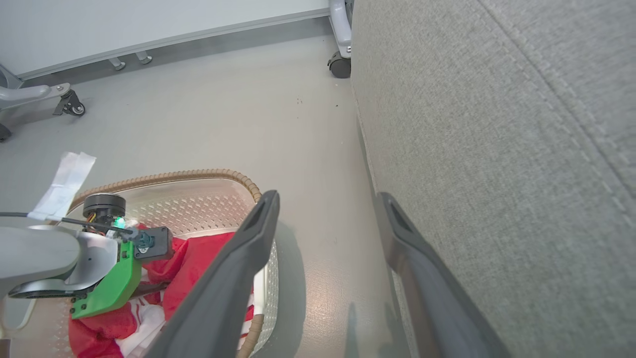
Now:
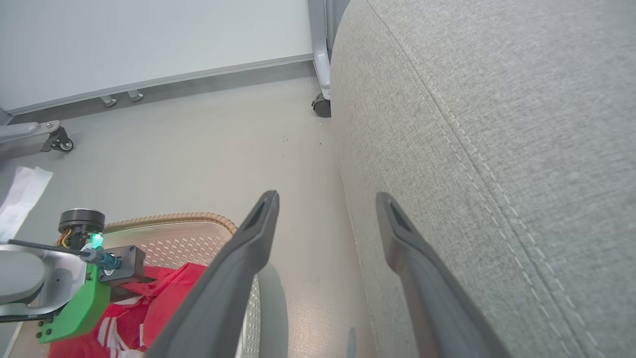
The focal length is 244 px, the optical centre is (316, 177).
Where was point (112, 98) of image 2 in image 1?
[121, 61]
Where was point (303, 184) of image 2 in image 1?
[319, 147]
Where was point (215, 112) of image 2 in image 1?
[226, 73]
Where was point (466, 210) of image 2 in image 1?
[536, 135]
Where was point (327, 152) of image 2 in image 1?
[344, 115]
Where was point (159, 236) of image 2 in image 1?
[175, 194]
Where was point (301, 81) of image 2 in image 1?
[316, 40]
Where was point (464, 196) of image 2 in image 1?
[533, 120]
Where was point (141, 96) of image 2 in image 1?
[150, 59]
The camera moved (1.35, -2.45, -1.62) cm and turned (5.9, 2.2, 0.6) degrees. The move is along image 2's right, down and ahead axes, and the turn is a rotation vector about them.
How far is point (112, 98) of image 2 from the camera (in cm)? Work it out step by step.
In image 1: (121, 61)
Lens distortion: too large to triangulate
Estimated depth ≈ 73.3 cm
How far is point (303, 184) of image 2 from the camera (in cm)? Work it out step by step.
In image 1: (319, 147)
Lens distortion: small
With the camera's turn undone = (319, 147) rotated by (-5.9, -2.2, -0.6) degrees = (309, 172)
Parallax in y = 172 - 184 = -12 px
Pixels from centre = 172 - 177 = -5 px
Depth = (focal length * move down - pixels from centre * move ahead) / parallax = (244 * (-2.45) - (-5) * (-1.62)) / (-12) = (-597.8 - 8.1) / (-12) = -605.9 / (-12) = 50.5 cm
